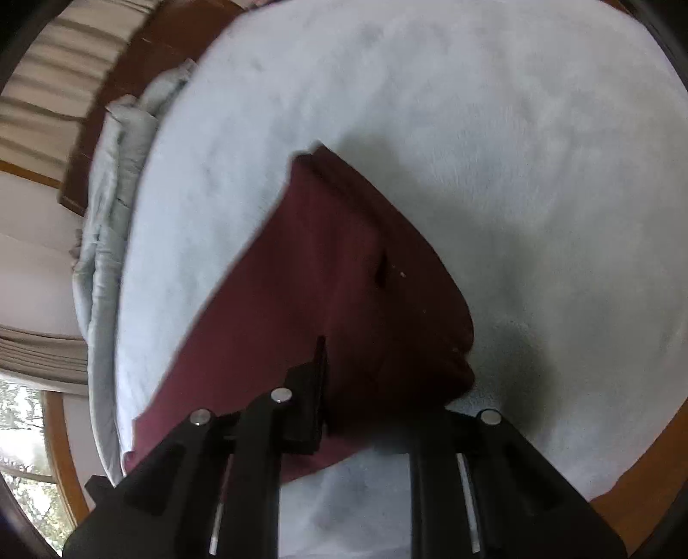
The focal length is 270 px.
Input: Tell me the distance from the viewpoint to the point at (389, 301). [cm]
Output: 10.6
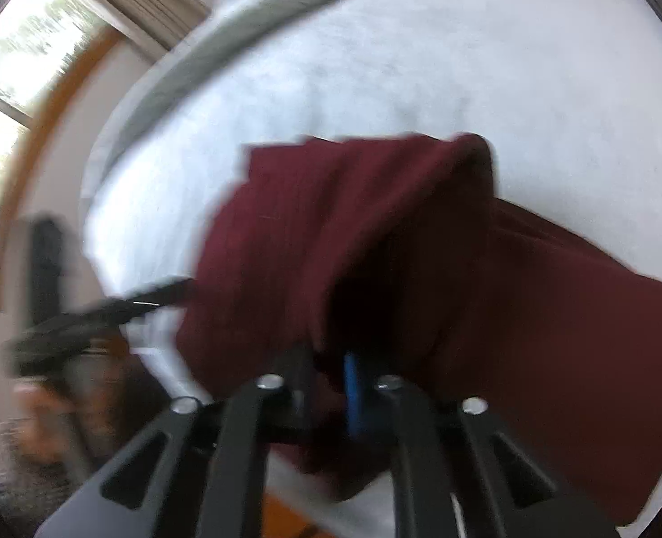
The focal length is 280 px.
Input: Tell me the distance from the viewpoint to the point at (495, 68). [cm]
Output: 20.1
